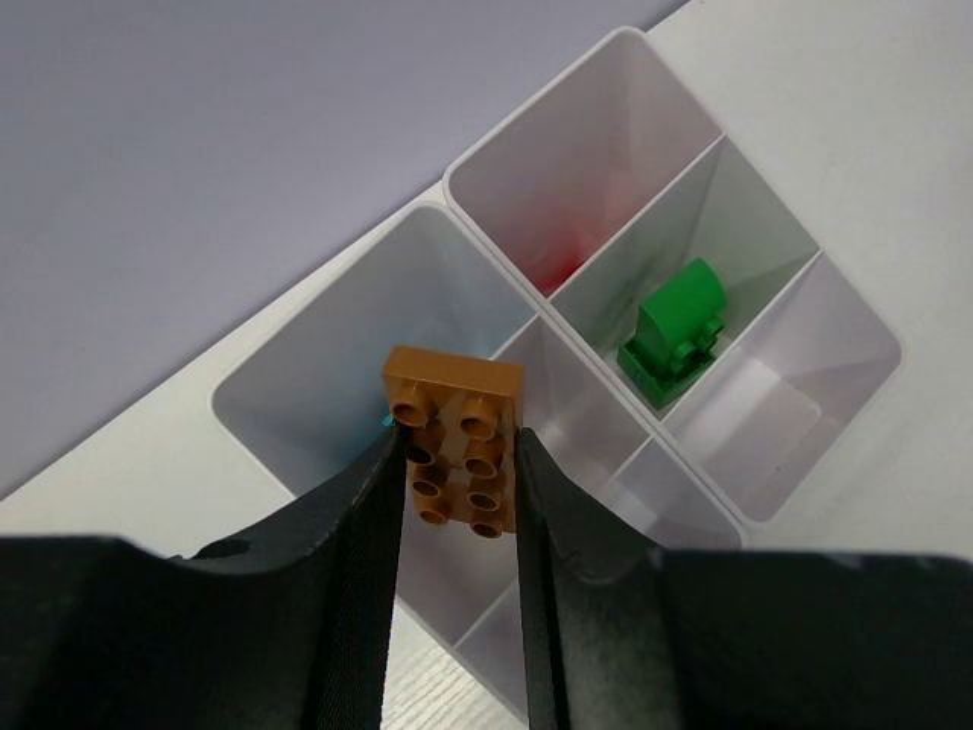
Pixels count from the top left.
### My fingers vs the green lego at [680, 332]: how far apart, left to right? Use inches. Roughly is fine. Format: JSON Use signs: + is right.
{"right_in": 3}

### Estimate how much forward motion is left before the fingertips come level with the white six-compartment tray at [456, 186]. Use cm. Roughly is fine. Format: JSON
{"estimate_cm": 9}

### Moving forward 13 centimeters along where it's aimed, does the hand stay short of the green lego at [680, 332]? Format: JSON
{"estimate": false}

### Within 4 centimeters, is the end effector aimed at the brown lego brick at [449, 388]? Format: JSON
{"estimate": true}

